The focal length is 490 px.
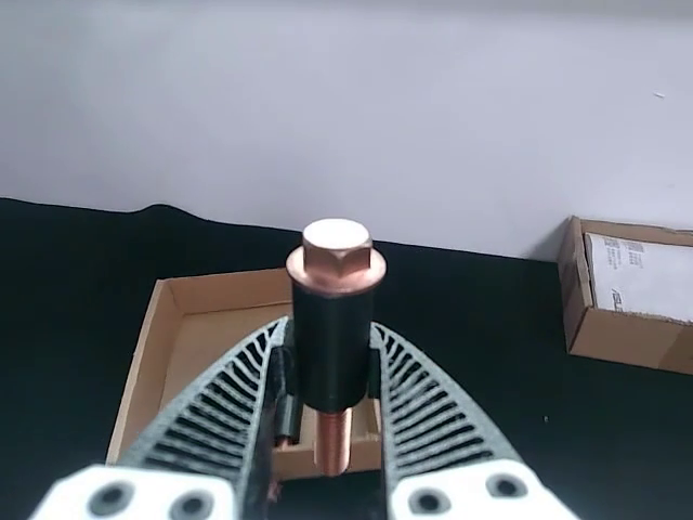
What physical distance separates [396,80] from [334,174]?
0.10 meters

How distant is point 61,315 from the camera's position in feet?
1.35

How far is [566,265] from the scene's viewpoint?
39.9 centimetres

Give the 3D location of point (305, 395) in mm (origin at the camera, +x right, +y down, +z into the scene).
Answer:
(-9, 37, 127)

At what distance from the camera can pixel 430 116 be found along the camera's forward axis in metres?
0.39

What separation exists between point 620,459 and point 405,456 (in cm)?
27.8

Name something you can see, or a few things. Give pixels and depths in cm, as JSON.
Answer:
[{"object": "black sleeve", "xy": [331, 340], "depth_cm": 11.5}]

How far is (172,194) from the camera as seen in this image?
19.44 inches

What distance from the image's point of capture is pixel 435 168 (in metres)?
0.42

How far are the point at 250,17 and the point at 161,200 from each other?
0.702 feet

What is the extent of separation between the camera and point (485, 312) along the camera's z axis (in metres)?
0.40

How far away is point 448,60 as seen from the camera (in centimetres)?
35.7

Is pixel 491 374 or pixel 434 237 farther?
pixel 434 237

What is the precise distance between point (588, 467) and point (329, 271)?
0.27 meters

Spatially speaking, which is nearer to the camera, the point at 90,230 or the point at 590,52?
the point at 590,52

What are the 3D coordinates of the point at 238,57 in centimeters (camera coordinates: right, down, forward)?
(-8.1, -15.4, 39.2)

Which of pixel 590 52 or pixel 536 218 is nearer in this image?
pixel 590 52

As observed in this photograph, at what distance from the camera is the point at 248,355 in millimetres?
115
